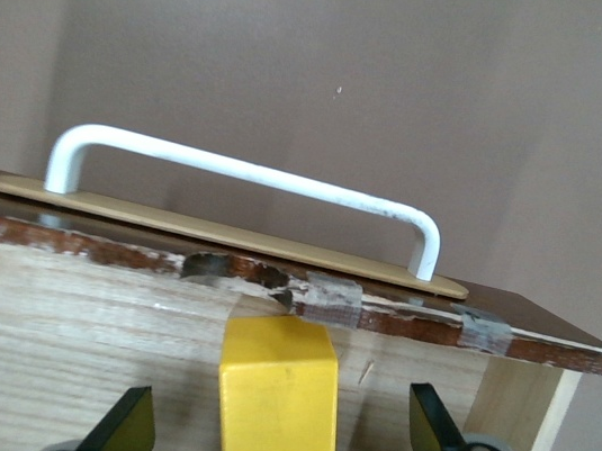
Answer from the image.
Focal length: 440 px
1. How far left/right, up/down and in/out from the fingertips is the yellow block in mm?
left 2mm, then up 6mm, then forward 13mm
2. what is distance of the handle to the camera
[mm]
166mm
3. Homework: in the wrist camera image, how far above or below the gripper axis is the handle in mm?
up 93mm
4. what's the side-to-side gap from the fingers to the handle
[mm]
left 81mm
